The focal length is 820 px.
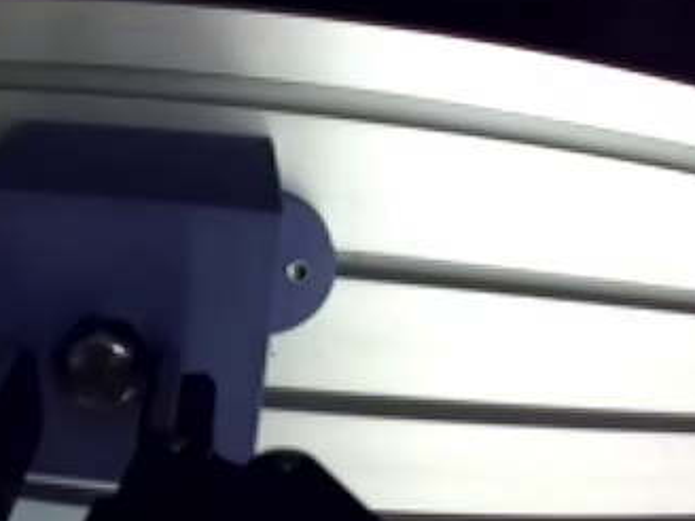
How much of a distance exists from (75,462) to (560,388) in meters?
0.17

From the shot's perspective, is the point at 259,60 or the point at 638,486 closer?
the point at 259,60

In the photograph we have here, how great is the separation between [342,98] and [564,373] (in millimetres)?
123

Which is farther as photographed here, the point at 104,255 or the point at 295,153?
the point at 295,153

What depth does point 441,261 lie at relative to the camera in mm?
261

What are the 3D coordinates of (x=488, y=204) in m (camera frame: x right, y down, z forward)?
(0.044, -0.018, 0.251)

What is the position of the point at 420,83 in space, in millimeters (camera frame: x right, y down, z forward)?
(22, -52, 234)

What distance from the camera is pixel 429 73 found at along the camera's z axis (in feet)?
0.77

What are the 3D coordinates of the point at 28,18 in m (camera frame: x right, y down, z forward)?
(-0.089, -0.071, 0.213)

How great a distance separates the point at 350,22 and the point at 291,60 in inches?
0.80

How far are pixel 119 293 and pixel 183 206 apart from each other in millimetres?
24

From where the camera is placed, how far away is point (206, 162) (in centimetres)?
20.3

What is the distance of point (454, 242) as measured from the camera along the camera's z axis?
254 mm

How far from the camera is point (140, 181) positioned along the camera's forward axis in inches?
7.11

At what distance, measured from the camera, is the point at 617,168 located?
251 millimetres

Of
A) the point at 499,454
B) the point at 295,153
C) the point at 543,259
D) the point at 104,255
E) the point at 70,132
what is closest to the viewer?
the point at 104,255

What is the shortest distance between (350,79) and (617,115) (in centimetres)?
8.6

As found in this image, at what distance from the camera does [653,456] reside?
298mm

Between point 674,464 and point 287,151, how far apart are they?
199 millimetres

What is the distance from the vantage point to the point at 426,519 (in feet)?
0.98

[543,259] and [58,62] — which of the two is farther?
[543,259]

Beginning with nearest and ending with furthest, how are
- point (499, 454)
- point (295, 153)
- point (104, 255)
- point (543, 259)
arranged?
point (104, 255)
point (295, 153)
point (543, 259)
point (499, 454)

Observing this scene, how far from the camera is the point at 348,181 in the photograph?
0.24 meters
